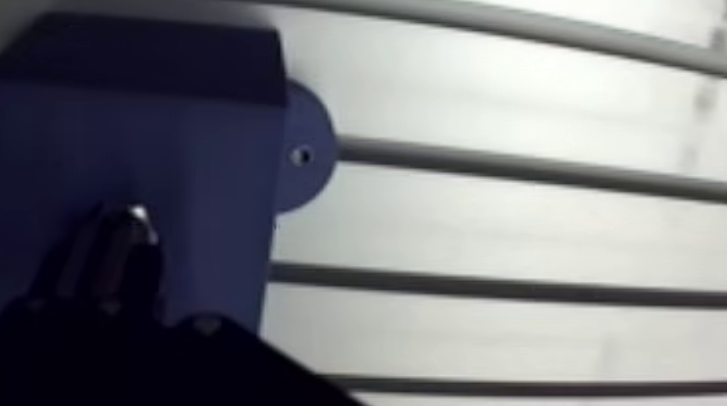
(1) How far into the scene is the point at (355, 99), counting from the camera?
Solution: 24.0 cm
(2) From this vantage point, how far off is the point at (328, 93)?
Solution: 23.8 cm
(3) In three-dimensional space, how far apart are the point at (328, 93) and the point at (371, 277)?
Solution: 7.6 cm
(4) Depth estimate for the point at (185, 18), please.
Solution: 22.1 cm
(5) From where this photo was taken, how far away is the point at (669, 99)?
Solution: 25.6 cm
(6) Could you estimate how far the point at (528, 195) is from the camera?
Solution: 26.6 cm
